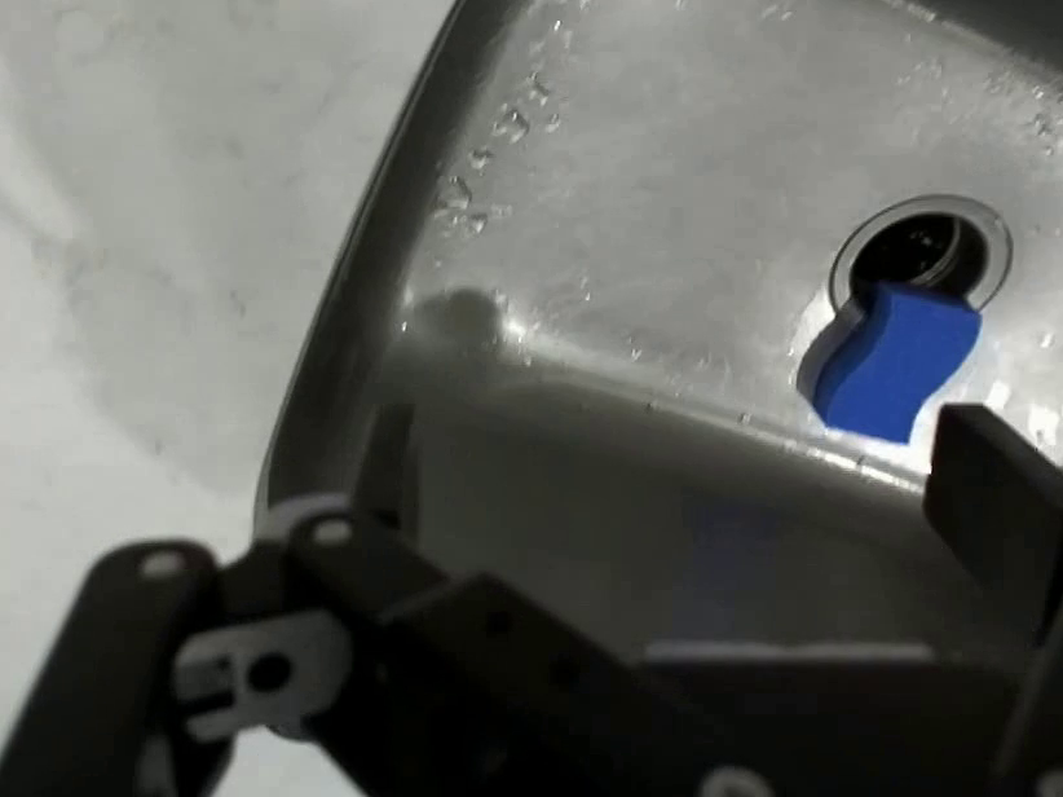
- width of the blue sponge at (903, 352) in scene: 7 centimeters
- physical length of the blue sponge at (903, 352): 12 centimeters
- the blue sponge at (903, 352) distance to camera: 66 centimeters
